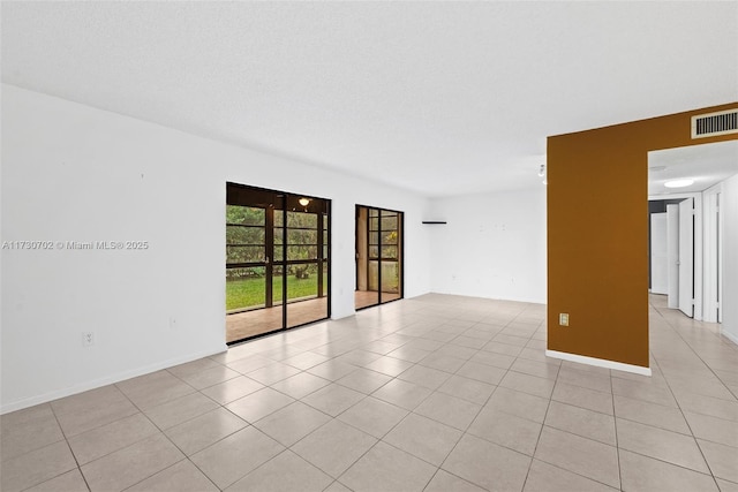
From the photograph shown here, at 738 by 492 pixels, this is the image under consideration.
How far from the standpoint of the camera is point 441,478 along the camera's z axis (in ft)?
6.16

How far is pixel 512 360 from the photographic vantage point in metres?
3.78

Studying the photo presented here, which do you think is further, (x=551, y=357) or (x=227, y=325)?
(x=227, y=325)

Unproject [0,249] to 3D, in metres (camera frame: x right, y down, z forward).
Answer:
(-3.07, 0.03, 2.65)

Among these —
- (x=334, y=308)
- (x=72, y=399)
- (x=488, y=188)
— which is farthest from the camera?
(x=488, y=188)

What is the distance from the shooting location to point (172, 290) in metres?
3.70

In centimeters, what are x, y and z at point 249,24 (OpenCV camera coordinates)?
(-74, -136, 196)

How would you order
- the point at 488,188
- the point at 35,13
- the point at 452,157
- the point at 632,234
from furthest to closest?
the point at 488,188 → the point at 452,157 → the point at 632,234 → the point at 35,13

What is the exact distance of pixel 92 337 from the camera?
3107 mm

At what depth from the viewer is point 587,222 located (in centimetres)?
367

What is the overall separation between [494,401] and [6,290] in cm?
426

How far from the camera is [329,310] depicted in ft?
19.3

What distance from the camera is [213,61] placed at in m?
2.36

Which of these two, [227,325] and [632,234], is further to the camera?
[227,325]

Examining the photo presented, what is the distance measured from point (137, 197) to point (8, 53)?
144 cm

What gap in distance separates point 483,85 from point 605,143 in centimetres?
193

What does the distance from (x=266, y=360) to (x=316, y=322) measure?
182 centimetres

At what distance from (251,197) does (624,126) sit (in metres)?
5.25

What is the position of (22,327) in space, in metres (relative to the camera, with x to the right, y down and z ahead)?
(-2.98, 0.70, 2.73)

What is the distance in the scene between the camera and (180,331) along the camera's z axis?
3756mm

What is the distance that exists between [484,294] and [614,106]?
5786 millimetres

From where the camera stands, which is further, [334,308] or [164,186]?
[334,308]

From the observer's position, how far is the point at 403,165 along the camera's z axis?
211 inches
